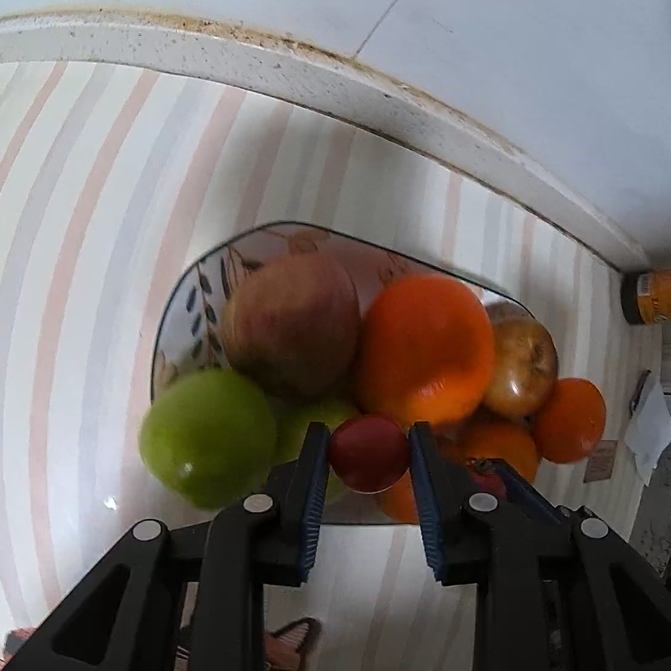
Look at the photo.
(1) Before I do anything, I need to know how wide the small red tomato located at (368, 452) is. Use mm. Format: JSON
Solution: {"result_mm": 25}
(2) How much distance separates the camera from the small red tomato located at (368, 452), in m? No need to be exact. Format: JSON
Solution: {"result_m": 0.11}
